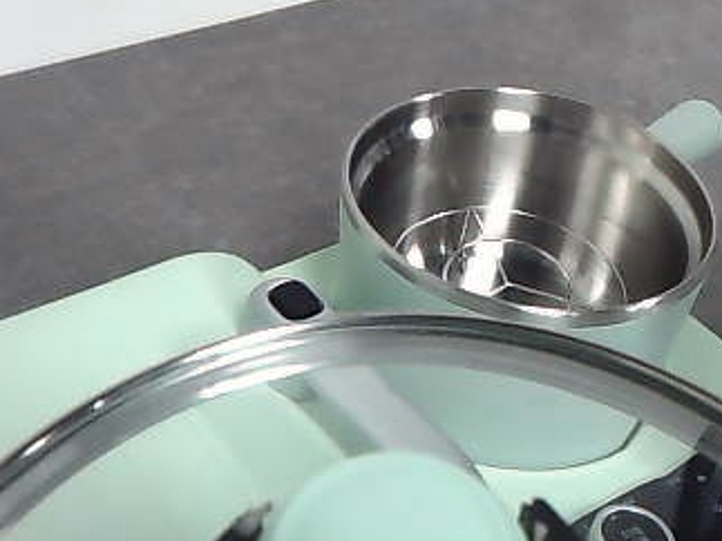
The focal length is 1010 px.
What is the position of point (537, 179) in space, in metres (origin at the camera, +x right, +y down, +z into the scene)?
(0.086, -0.044, 0.492)

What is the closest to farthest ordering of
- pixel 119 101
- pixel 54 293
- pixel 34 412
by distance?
pixel 34 412 < pixel 54 293 < pixel 119 101

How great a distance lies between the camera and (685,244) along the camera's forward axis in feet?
1.414

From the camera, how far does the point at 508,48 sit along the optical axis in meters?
0.800

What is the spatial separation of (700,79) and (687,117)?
0.978 ft

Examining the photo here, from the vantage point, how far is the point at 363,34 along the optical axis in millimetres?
795

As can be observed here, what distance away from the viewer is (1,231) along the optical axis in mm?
589

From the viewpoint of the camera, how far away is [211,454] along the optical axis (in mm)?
376

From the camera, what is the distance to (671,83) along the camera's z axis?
781 mm

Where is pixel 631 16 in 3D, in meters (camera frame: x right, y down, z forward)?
(0.228, -0.214, 0.857)

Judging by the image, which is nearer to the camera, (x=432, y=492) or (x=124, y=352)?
(x=432, y=492)

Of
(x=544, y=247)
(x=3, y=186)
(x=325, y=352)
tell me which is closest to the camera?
(x=325, y=352)

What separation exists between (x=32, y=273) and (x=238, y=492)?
0.835 feet

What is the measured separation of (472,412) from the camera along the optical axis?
1.324 ft

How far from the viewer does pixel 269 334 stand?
18.3 cm

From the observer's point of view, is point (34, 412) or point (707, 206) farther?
point (707, 206)

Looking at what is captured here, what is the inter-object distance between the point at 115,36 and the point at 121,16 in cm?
1.6

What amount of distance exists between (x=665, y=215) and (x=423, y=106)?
0.121m

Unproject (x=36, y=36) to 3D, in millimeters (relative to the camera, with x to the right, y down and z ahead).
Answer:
(-222, -160, 712)

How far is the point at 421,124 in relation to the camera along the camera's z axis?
0.469m

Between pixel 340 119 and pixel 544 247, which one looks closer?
pixel 544 247

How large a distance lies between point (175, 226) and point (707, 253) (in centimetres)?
32.3

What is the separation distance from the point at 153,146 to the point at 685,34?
45.6 centimetres
